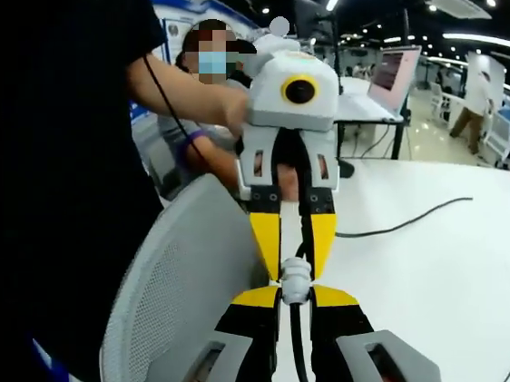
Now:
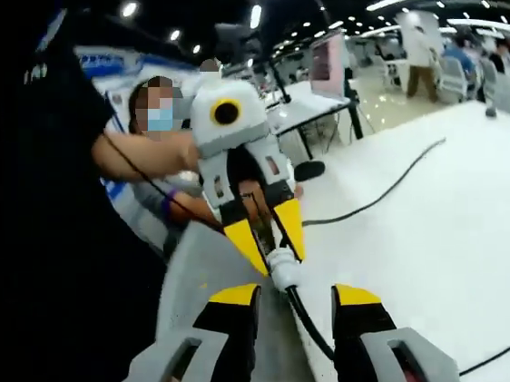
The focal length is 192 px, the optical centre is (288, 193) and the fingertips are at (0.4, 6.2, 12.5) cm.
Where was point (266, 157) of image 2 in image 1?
[318, 154]
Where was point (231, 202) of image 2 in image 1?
[268, 188]
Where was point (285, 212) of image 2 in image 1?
[320, 224]
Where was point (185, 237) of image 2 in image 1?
[195, 186]
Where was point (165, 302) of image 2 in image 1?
[148, 246]
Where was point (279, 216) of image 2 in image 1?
[312, 225]
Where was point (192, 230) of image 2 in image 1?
[205, 182]
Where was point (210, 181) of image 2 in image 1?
[250, 152]
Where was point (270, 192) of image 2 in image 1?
[312, 196]
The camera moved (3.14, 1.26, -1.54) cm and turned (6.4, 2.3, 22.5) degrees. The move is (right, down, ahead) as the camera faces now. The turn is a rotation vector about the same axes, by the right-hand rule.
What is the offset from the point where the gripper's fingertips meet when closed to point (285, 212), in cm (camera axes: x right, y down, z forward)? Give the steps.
Same point in image 1: (320, 224)
Lens distortion: small
With the camera's turn undone = (320, 224) rotated by (-6.4, -2.3, -22.5) degrees = (327, 232)
Parallax in x = 327 - 285 = 42 px
Pixels from centre = 327 - 288 = 39 px
Depth = (focal length * move right - pixels from centre * move ahead) / parallax = (192 * 3.14 - 39 * (-1.54)) / 42 = (602.88 - (-60.06)) / 42 = 662.94 / 42 = 15.8 cm
Right of the camera = (x - centre x) * depth / focal length = (285 - 288) * 15.8 / 192 = -0.2 cm
Down from the camera = (y - centre y) * depth / focal length = (212 - 193) * 15.8 / 192 = 1.6 cm
From the fingertips = (right, down, depth) - fingertips = (-0.2, 1.6, 15.8) - (0.4, 6.2, 12.5) = (-0.6, -4.6, 3.3) cm
Between the fingers? no
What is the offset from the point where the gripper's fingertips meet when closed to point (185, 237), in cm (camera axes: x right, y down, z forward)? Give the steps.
Same point in image 1: (195, 186)
Lens distortion: too large to triangulate
Depth: about 28.5 cm
Right of the camera: about -17.3 cm
Down from the camera: about 7.3 cm
From the fingertips = (right, down, depth) - fingertips = (-17.3, 7.3, 28.5) - (0.4, 6.2, 12.5) = (-17.7, 1.1, 16.0) cm
Between the fingers? no
